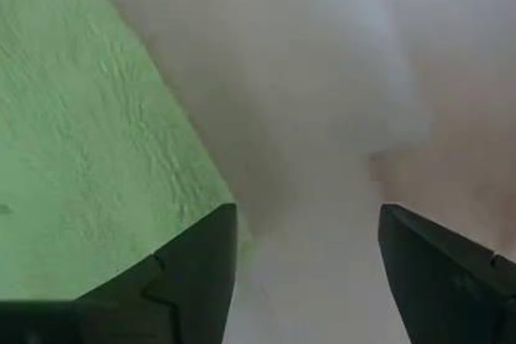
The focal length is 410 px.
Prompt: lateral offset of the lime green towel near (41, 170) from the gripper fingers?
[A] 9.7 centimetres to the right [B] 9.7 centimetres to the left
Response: [B]

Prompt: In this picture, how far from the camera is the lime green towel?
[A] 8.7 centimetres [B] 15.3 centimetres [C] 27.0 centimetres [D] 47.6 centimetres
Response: [B]

